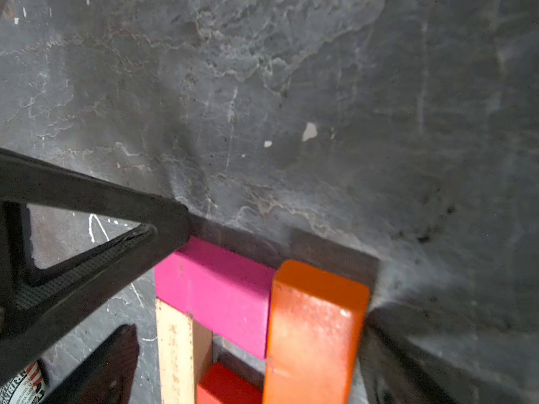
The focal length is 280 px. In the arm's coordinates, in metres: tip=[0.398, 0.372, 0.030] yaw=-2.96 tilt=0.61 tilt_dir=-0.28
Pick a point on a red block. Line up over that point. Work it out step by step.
Red block: at (227, 395)
Spot straight below the gripper: (262, 328)
Offset right in the image: about -0.021 m
Offset up in the image: about -0.046 m
Image right, in the arm's axes = (cos(yaw), sin(yaw)) = (cos(-2.96), sin(-2.96)) = (-0.984, -0.181)
Image up, in the arm's axes = (-sin(yaw), cos(yaw)) = (0.181, -0.984)
Move = offset right * image right + offset up * image up = -0.021 * (-0.984, -0.181) + (-0.046) * (0.181, -0.984) = (0.012, 0.049) m
New position = tip + move = (0.398, 0.372) + (0.012, 0.049) = (0.410, 0.421) m
Distance to move = sqrt(0.012^2 + 0.049^2) = 0.050 m
Lined up before the move (within 0.02 m)? 0.050 >= 0.02, so no
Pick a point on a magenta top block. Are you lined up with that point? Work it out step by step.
Magenta top block: at (213, 288)
Spot straight below the gripper: (262, 328)
Offset right in the image: about -0.022 m
Offset up in the image: about 0.007 m
Image right, in the arm's axes = (cos(yaw), sin(yaw)) = (cos(-2.96), sin(-2.96)) = (-0.984, -0.181)
Image up, in the arm's axes = (-sin(yaw), cos(yaw)) = (0.181, -0.984)
Move = offset right * image right + offset up * image up = -0.022 * (-0.984, -0.181) + 0.007 * (0.181, -0.984) = (0.023, -0.003) m
New position = tip + move = (0.398, 0.372) + (0.023, -0.003) = (0.421, 0.369) m
Distance to move = sqrt(0.023^2 + (-0.003)^2) = 0.023 m
Lined up (within 0.02 m)? 0.023 >= 0.02, so no
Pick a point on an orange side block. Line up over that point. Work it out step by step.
Orange side block: at (313, 331)
Spot straight below the gripper: (262, 328)
Offset right in the image: about 0.020 m
Offset up in the image: about 0.007 m
Image right, in the arm's axes = (cos(yaw), sin(yaw)) = (cos(-2.96), sin(-2.96)) = (-0.984, -0.181)
Image up, in the arm's axes = (-sin(yaw), cos(yaw)) = (0.181, -0.984)
Move = offset right * image right + offset up * image up = 0.020 * (-0.984, -0.181) + 0.007 * (0.181, -0.984) = (-0.018, -0.011) m
New position = tip + move = (0.398, 0.372) + (-0.018, -0.011) = (0.380, 0.361) m
Distance to move = sqrt((-0.018)^2 + (-0.011)^2) = 0.021 m
Lined up before the move (within 0.02 m)? 0.021 >= 0.02, so no
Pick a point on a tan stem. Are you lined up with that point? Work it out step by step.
Tan stem: at (173, 362)
Spot straight below the gripper: (262, 328)
Offset right in the image: about -0.050 m
Offset up in the image: about -0.041 m
Image right, in the arm's axes = (cos(yaw), sin(yaw)) = (cos(-2.96), sin(-2.96)) = (-0.984, -0.181)
Image up, in the arm's axes = (-sin(yaw), cos(yaw)) = (0.181, -0.984)
Move = offset right * image right + offset up * image up = -0.050 * (-0.984, -0.181) + (-0.041) * (0.181, -0.984) = (0.042, 0.049) m
New position = tip + move = (0.398, 0.372) + (0.042, 0.049) = (0.440, 0.421) m
Distance to move = sqrt(0.042^2 + 0.049^2) = 0.065 m
Lined up (within 0.02 m)? 0.065 >= 0.02, so no
